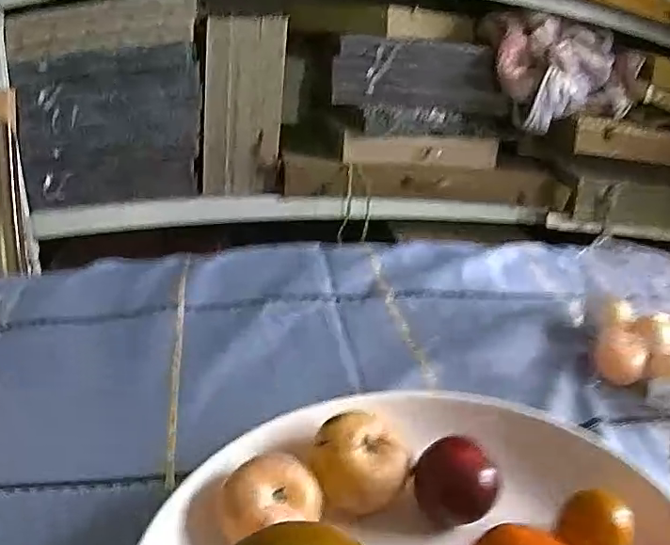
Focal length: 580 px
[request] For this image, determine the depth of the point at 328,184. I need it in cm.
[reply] Approx. 123.7 cm.
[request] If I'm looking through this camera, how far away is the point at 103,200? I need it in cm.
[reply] Approx. 119.0 cm.
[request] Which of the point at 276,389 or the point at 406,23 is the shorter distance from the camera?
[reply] The point at 276,389.
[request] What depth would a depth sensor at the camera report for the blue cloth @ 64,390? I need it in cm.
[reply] Approx. 32.7 cm.
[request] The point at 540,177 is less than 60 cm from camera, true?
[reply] No.
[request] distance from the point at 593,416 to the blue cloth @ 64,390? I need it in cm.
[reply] Approx. 33.4 cm.
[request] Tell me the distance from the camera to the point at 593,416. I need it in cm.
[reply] Approx. 33.5 cm.
